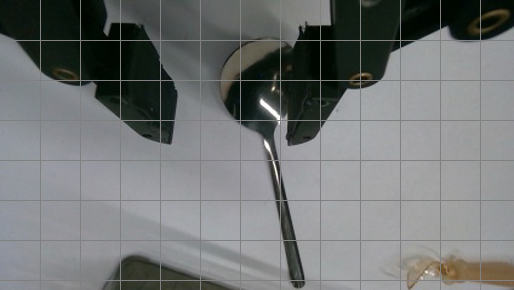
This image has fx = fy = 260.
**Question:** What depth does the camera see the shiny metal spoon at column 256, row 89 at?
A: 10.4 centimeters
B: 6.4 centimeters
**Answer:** A

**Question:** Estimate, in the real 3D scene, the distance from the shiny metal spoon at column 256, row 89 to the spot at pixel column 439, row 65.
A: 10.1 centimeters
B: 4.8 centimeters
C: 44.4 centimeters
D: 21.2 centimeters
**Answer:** A

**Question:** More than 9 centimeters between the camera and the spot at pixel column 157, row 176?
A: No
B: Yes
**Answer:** B

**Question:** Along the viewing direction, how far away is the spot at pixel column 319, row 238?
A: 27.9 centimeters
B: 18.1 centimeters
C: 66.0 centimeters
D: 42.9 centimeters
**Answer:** B

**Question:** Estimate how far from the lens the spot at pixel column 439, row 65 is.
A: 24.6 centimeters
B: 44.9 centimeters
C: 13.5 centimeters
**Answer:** C

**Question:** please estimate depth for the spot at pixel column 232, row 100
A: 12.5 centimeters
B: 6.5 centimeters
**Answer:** A

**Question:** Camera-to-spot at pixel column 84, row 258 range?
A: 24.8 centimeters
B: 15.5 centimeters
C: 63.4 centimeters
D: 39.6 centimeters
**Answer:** B

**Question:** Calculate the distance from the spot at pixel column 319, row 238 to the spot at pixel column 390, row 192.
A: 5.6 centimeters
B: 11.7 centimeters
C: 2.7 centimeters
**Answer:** A

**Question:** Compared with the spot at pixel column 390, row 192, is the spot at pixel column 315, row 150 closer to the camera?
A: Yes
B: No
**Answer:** A

